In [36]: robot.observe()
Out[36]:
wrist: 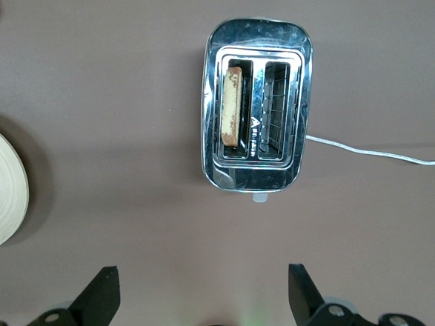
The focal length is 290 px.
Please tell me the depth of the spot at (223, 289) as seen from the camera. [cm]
67.8
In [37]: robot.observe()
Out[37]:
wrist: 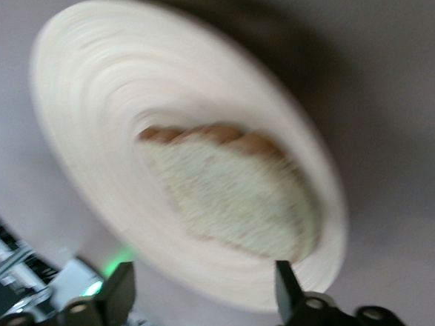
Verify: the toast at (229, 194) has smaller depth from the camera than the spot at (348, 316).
no
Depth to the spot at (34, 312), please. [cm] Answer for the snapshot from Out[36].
68.1
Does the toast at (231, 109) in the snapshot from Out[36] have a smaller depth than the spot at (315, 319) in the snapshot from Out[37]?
no
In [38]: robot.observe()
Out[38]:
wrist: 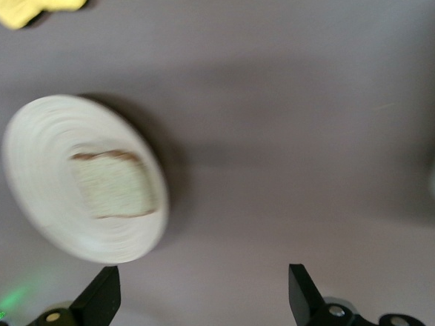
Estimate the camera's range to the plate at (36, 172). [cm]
50.7
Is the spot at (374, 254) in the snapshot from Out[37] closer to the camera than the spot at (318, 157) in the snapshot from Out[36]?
yes
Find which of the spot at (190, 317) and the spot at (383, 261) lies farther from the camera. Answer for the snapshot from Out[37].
spot at (190, 317)
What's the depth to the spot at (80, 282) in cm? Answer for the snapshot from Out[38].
64.9
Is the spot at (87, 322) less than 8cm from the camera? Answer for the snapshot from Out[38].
no
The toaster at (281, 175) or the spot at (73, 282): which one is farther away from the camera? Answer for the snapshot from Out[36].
spot at (73, 282)
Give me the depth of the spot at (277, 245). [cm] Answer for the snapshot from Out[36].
65.5
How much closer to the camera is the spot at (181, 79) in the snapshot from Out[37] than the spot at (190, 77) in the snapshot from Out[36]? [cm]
38.1
